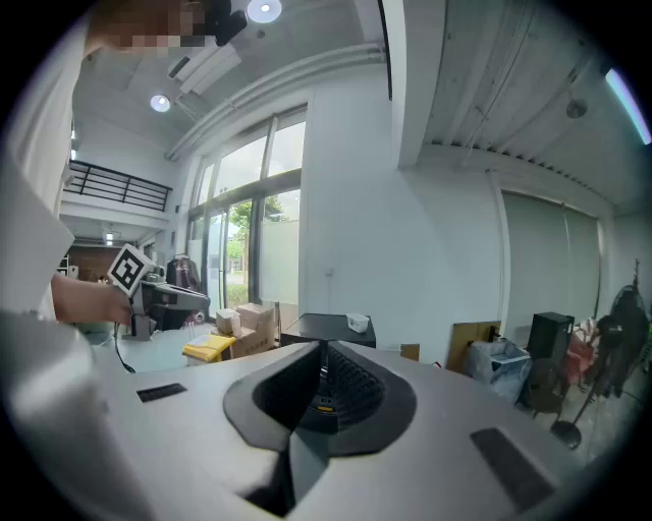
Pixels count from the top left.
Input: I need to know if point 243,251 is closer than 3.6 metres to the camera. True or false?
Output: True
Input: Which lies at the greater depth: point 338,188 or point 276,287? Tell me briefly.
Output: Point 276,287.
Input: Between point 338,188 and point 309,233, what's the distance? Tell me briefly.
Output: 0.65 metres or so.
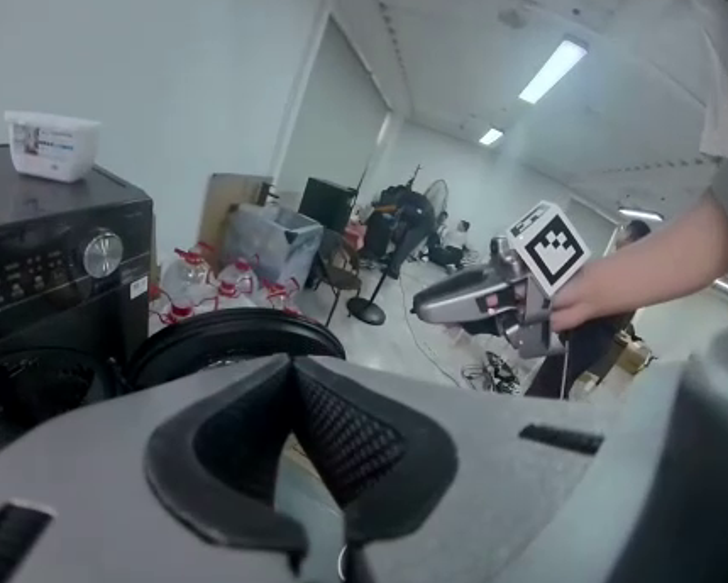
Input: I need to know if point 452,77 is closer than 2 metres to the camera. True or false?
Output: False
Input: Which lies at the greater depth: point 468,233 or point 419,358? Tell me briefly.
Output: Point 468,233.
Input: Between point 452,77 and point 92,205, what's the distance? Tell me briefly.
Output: 4.32 metres or so.
